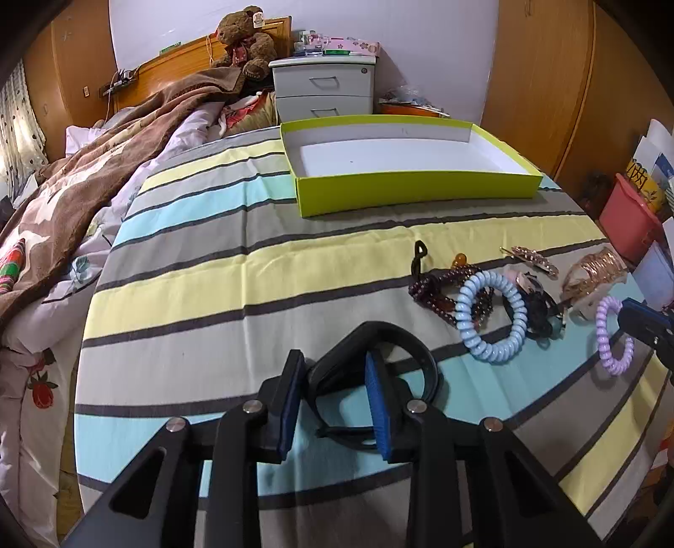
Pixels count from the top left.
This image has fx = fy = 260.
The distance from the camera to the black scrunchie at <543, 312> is 12 centimeters.
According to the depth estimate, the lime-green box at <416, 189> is 19 centimeters from the camera.
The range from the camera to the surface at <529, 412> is 10 centimeters.
